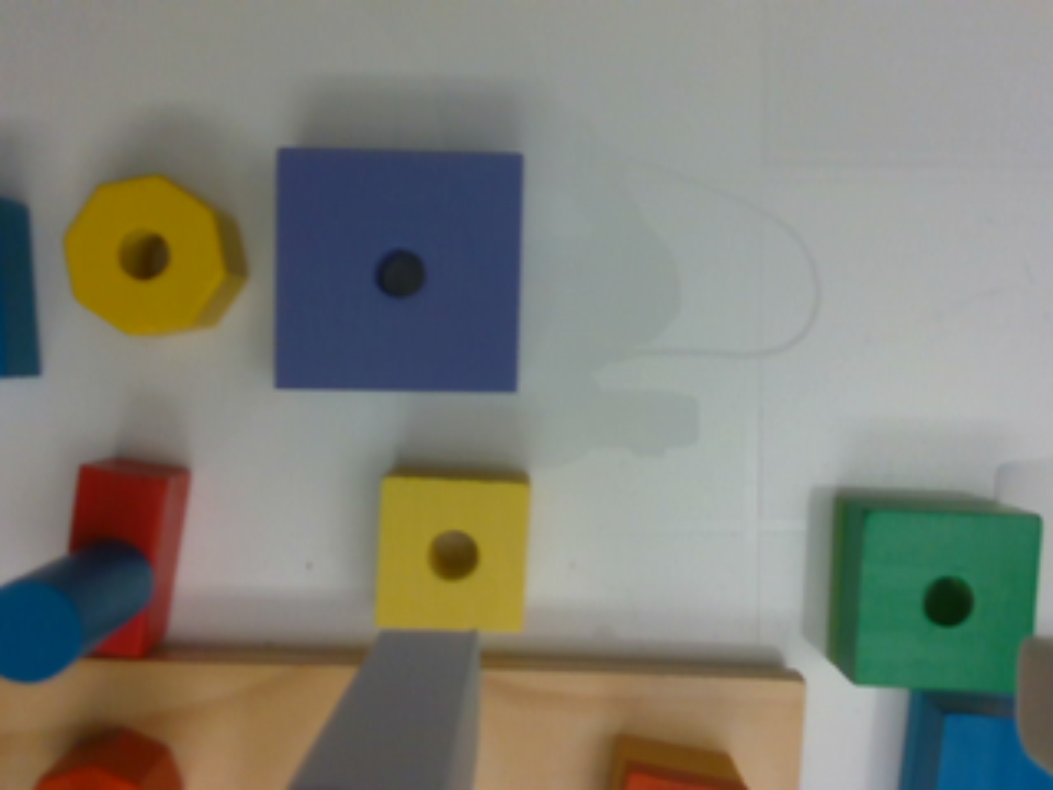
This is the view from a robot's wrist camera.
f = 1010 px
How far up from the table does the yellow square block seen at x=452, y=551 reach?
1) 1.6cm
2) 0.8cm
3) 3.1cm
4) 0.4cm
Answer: 3) 3.1cm
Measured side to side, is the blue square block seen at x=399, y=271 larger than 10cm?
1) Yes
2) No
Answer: 2) No
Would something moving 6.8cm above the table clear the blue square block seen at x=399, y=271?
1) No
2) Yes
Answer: 2) Yes
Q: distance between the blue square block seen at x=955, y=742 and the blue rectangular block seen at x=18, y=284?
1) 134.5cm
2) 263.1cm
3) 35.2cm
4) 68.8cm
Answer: 3) 35.2cm
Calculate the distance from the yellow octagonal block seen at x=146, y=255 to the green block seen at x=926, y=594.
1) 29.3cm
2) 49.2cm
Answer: 1) 29.3cm
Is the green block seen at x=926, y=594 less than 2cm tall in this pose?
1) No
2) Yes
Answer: 1) No
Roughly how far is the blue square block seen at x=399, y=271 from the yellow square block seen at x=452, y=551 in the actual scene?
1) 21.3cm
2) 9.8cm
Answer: 2) 9.8cm
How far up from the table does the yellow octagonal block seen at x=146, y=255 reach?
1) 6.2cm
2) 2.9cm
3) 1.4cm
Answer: 2) 2.9cm
